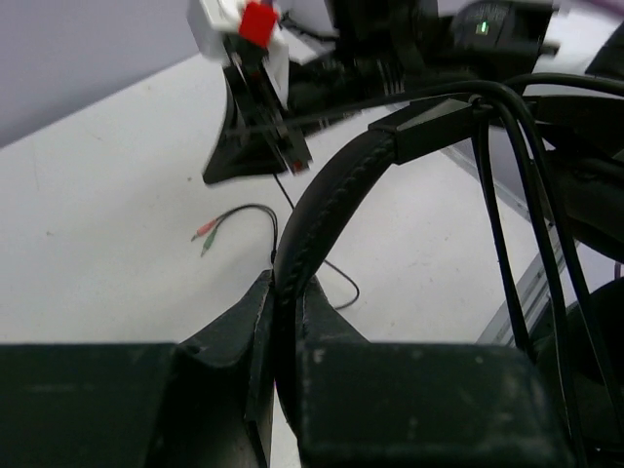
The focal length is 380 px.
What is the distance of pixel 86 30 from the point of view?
21.67 inches

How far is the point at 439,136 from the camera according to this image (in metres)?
0.113

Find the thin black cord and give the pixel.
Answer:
(346,276)

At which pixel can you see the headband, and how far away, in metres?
[332, 195], 0.109 metres

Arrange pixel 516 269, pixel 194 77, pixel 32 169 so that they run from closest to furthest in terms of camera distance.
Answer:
pixel 32 169
pixel 516 269
pixel 194 77

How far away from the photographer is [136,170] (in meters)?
0.590

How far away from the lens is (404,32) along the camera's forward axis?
259 millimetres

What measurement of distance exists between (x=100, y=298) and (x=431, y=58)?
1.547 ft

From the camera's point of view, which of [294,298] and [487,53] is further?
[487,53]

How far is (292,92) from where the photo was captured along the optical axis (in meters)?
0.287

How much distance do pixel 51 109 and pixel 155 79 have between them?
0.577ft

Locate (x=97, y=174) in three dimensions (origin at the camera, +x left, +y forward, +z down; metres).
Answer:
(0.315, 0.576, -0.097)

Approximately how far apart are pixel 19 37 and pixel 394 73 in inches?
19.97

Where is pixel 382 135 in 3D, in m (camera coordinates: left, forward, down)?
(-0.023, 0.111, -0.030)

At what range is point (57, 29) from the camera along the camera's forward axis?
1.709 feet

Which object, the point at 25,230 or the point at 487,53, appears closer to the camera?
the point at 487,53

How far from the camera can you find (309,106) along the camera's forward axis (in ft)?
0.958

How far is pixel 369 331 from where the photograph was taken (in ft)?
1.767

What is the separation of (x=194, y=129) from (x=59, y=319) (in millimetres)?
353
